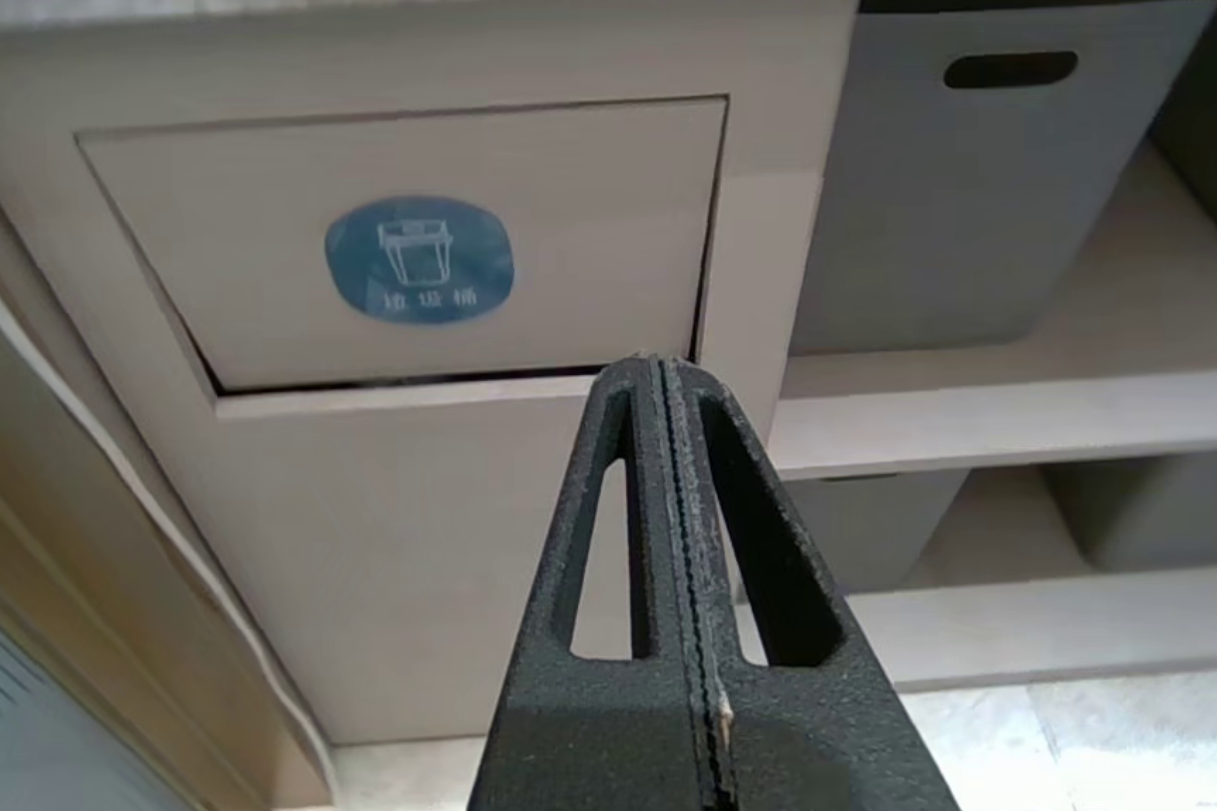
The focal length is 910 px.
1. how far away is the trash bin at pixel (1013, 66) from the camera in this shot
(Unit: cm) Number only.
54.4
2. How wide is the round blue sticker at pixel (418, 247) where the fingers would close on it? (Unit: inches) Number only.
3.7
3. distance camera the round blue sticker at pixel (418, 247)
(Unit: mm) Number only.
466
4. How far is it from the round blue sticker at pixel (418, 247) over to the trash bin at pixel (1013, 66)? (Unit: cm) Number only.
37.3
